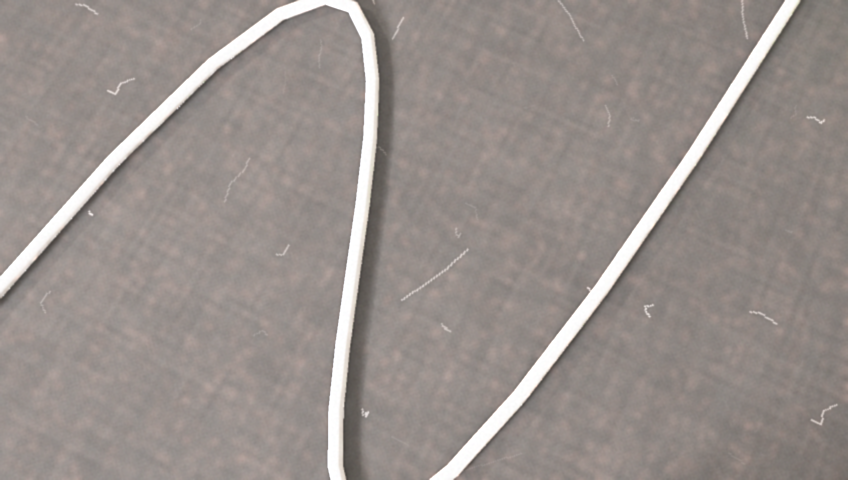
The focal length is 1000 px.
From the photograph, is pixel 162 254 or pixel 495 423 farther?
pixel 162 254

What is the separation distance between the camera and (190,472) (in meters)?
0.303

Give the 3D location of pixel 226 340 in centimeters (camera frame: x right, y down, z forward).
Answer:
(-6.2, 3.2, 31.8)

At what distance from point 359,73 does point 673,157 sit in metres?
0.112

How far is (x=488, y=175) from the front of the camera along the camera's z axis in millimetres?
339

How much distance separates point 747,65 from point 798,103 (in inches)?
0.87

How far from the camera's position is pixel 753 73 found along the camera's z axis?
1.152 feet

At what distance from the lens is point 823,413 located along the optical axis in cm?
31.2

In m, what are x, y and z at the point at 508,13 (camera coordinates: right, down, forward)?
(0.030, -0.082, 0.362)

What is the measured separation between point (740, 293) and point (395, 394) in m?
0.116

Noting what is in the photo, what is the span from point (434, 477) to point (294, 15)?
169mm

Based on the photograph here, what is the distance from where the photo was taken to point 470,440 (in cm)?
30.5

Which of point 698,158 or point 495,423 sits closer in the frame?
point 495,423

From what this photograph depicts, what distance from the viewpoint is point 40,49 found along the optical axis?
35.3cm

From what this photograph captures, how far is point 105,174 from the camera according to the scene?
1.093 feet

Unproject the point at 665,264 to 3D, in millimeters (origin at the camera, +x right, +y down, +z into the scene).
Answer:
(79, 8, 329)

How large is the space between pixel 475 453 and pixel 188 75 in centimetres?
16.3

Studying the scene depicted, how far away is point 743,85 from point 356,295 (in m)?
0.153

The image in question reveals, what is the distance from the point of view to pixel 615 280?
324 millimetres

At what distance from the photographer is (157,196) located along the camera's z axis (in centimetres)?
33.4
